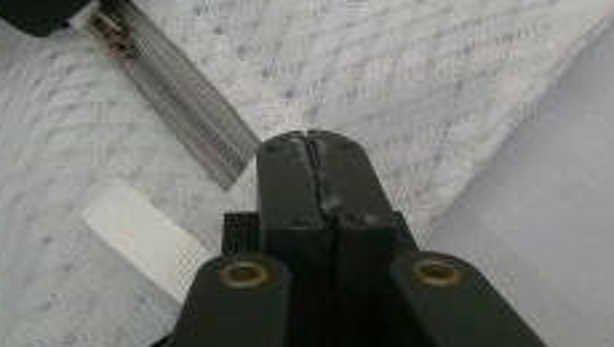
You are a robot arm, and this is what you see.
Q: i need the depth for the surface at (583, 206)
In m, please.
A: 0.112
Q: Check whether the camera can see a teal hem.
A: no
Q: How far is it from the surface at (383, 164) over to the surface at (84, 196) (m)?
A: 0.061
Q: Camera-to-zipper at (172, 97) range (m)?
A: 0.126
